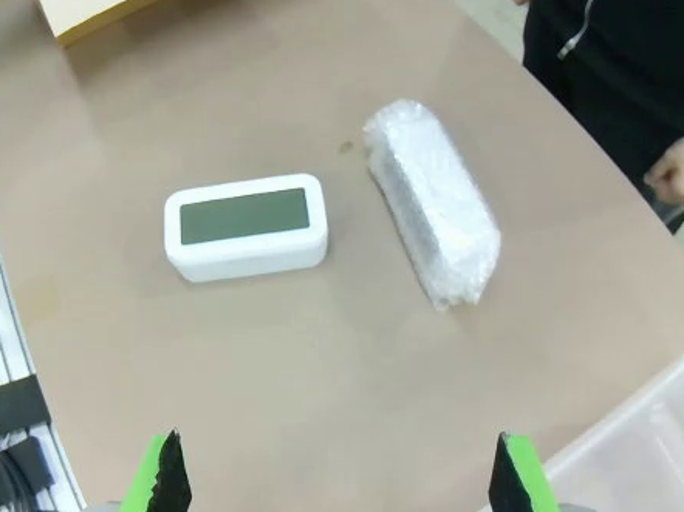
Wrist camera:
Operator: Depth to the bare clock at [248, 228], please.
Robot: The camera is 41.7cm from the bare clock at [248, 228].
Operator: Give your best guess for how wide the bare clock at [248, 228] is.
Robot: Best guess: 7.3cm.
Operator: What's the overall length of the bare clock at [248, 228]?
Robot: 12.3cm or so.
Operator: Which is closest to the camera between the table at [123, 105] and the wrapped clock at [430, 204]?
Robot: The wrapped clock, by the look of it.
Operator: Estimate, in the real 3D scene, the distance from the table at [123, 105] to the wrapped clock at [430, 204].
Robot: About 34.5cm apart.
